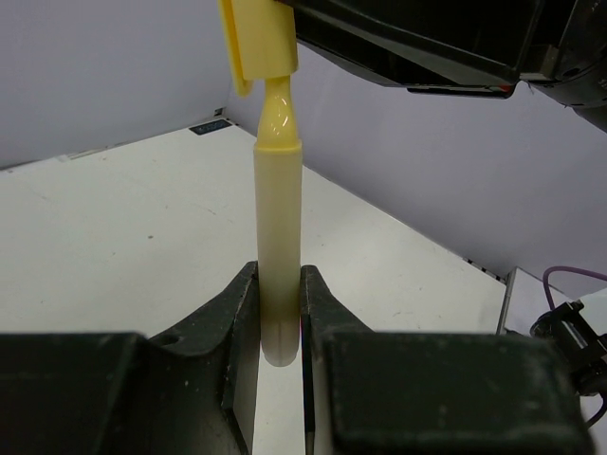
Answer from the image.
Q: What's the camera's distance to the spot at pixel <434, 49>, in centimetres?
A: Roughly 10.8 cm from the viewpoint.
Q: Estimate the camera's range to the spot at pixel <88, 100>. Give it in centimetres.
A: Maybe 61.9 cm.
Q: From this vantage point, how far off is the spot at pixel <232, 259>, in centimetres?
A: 53.8 cm from the camera.
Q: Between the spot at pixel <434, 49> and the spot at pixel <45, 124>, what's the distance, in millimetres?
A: About 659 mm.
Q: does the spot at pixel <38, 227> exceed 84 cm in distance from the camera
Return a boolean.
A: false
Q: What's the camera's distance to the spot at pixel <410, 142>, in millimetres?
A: 723 mm or so.
